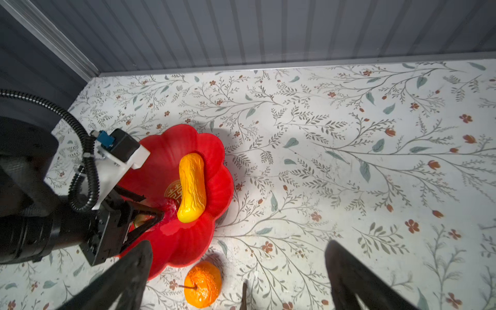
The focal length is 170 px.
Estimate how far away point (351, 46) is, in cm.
41.1
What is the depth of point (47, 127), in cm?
57.1
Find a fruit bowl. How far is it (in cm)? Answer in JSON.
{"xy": [179, 241], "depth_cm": 29.6}
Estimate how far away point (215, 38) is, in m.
0.47
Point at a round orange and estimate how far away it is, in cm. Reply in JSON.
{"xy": [204, 278], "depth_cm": 24.3}
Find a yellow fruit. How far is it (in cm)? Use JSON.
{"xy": [193, 202], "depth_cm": 29.0}
